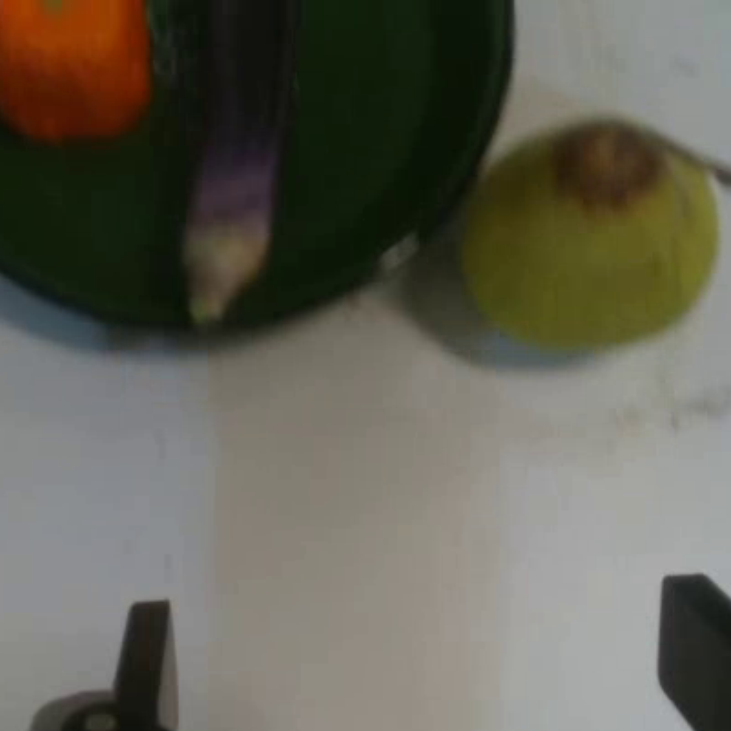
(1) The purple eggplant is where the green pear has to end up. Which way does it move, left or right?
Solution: left
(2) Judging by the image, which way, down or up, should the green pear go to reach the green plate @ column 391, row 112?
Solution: up
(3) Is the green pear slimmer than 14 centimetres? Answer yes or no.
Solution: yes
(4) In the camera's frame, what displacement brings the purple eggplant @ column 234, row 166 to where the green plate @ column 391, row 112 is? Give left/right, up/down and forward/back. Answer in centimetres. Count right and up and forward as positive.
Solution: (+5.7, +2.8, +3.4)
